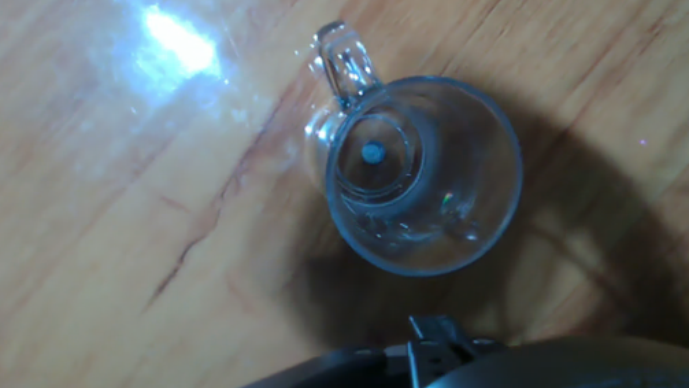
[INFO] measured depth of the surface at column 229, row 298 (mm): 407
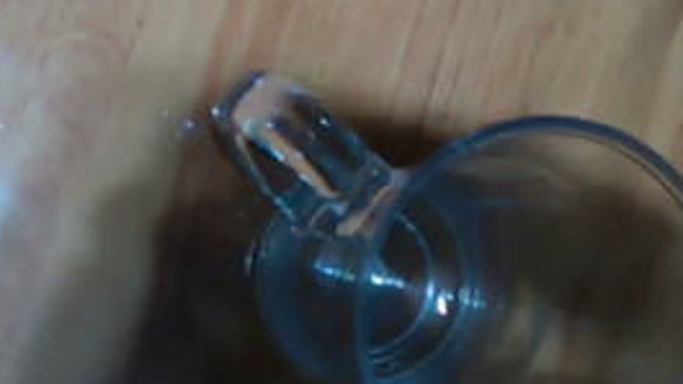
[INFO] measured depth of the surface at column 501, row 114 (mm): 412
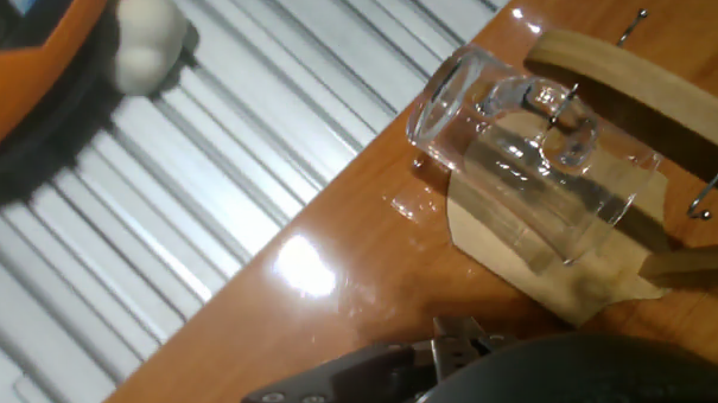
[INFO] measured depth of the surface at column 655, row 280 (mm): 424
